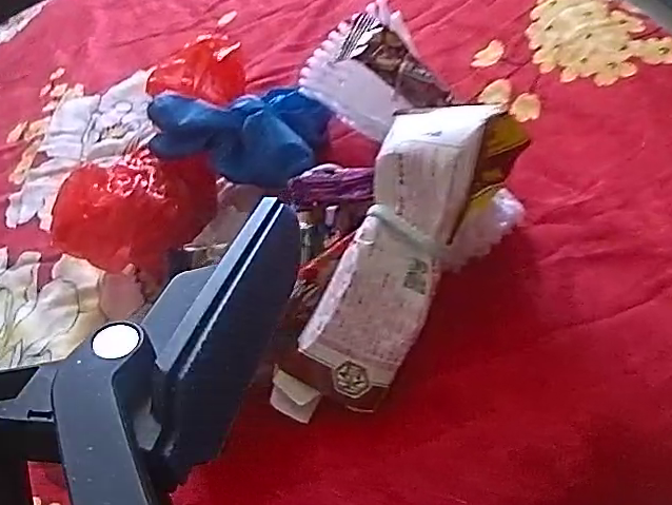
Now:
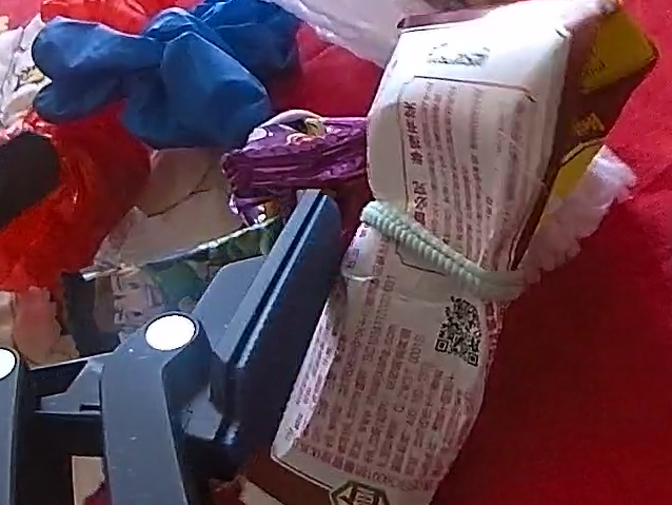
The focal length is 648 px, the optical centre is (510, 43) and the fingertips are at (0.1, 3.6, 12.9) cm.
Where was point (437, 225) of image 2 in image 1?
[410, 217]
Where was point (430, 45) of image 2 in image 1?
[412, 124]
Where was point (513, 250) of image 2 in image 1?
[448, 233]
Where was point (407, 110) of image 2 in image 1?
[399, 156]
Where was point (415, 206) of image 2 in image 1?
[398, 207]
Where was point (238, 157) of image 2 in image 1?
[299, 182]
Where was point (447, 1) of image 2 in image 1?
[424, 105]
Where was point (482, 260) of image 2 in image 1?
[432, 236]
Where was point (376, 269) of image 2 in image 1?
[375, 238]
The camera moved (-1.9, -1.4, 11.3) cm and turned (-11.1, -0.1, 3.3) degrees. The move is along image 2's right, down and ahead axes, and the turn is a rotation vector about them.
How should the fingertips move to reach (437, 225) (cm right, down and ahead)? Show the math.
Match in image 1: (410, 217)
Lens distortion: small
With the camera's turn undone = (410, 217) rotated by (11.1, 0.1, -3.3) degrees = (421, 93)
Parallax in y = 93 - 225 = -132 px
Pixels from centre = 93 - 43 = 50 px
Depth = (focal length * move down - pixels from centre * move ahead) / parallax = (648 * (-1.4) - 50 * 11.3) / (-132) = (-907.2 - 565) / (-132) = -1472.2 / (-132) = 11.2 cm
Right of the camera = (x - centre x) * depth / focal length = (437 - 510) * 11.2 / 648 = -1.3 cm
Down from the camera = (y - centre y) * depth / focal length = (225 - 43) * 11.2 / 648 = 3.1 cm
From the fingertips = (right, down, depth) - fingertips = (-1.3, 3.1, 11.2) - (0.1, 3.6, 12.9) = (-1.4, -0.5, -1.7) cm
Would the fingertips close on that exact spot? yes
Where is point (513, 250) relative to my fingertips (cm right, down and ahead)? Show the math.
Match in image 1: (448, 233)
Lens distortion: small
With the camera's turn undone = (448, 233) rotated by (11.1, 0.1, -3.3) degrees = (459, 106)
Parallax in y = 106 - 250 = -144 px
Pixels from centre = 106 - 43 = 63 px
Depth = (focal length * move down - pixels from centre * move ahead) / parallax = (648 * (-1.4) - 63 * 11.3) / (-144) = (-907.2 - 711.9) / (-144) = -1619.1 / (-144) = 11.2 cm
Right of the camera = (x - centre x) * depth / focal length = (513 - 510) * 11.2 / 648 = 0.1 cm
Down from the camera = (y - centre y) * depth / focal length = (250 - 43) * 11.2 / 648 = 3.6 cm
From the fingertips = (right, down, depth) - fingertips = (0.1, 3.6, 11.2) - (0.1, 3.6, 12.9) = (0.0, 0.0, -1.7) cm
Would the fingertips close on that exact spot? yes
